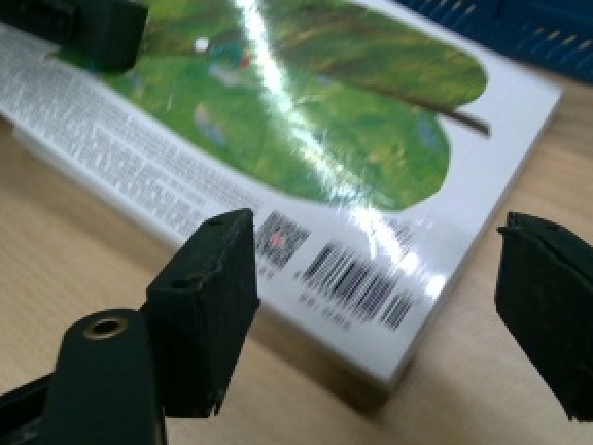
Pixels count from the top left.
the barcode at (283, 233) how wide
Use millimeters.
~12 millimeters

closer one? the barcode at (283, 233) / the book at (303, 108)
the barcode

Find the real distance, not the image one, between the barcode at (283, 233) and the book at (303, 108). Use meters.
~0.049 meters

